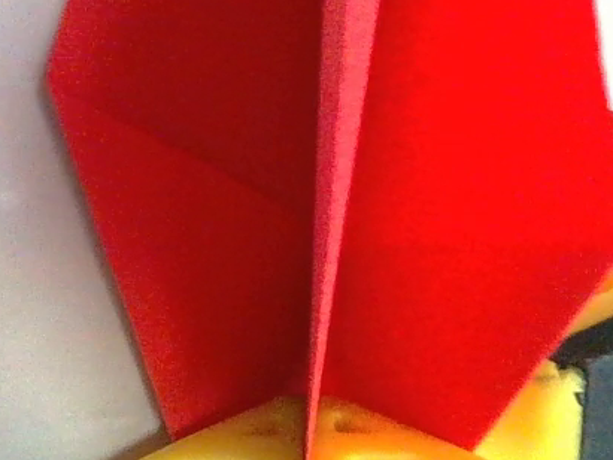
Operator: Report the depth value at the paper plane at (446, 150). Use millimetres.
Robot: Approximately 63 millimetres
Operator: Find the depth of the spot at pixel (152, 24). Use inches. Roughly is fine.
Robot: Approximately 2 inches
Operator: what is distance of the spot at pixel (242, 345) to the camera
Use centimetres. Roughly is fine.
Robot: Approximately 8 centimetres
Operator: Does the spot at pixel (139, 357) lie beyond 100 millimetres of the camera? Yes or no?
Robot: No
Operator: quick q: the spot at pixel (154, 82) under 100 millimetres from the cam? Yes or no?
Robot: Yes
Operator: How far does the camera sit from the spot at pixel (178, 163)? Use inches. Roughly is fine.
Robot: Approximately 3 inches
